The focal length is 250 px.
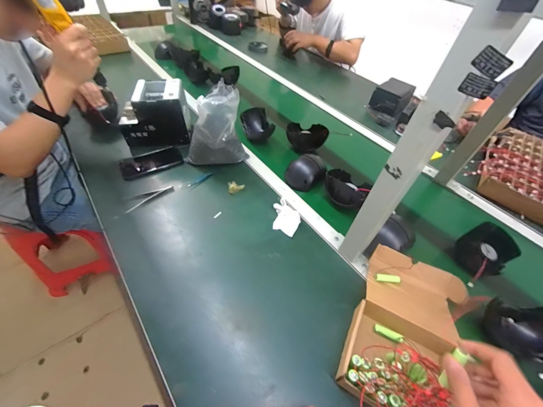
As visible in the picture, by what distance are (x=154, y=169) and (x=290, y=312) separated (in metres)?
0.52

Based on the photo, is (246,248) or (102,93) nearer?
(246,248)

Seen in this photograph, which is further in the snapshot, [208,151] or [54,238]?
[54,238]

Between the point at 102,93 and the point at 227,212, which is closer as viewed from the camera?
the point at 227,212

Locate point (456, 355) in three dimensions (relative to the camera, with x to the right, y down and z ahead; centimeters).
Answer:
(22.0, 18.1, 29.2)

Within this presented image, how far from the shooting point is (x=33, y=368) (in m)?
0.96

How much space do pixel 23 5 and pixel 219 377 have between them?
2.896 feet

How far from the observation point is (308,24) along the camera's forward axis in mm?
1362

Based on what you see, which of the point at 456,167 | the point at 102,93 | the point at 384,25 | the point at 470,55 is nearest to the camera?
the point at 470,55

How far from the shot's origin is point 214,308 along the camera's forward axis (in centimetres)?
46.3

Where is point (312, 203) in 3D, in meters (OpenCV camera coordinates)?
(0.125, -0.001, 0.749)

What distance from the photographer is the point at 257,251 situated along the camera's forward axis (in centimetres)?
54.4

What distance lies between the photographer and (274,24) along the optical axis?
5.356 feet

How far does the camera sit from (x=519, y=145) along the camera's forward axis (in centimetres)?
83.0

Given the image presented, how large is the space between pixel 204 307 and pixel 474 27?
0.54 m

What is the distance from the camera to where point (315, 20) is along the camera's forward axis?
4.290 feet

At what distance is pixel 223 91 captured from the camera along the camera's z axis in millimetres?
673

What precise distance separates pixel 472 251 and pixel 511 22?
1.690 feet

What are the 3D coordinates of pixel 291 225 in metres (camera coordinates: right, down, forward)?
(0.048, 0.053, 0.583)

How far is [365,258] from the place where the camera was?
548 mm

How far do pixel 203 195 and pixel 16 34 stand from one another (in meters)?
0.61

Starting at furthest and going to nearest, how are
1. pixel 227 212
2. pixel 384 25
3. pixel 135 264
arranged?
pixel 384 25
pixel 227 212
pixel 135 264

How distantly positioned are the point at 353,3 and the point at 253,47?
537 mm
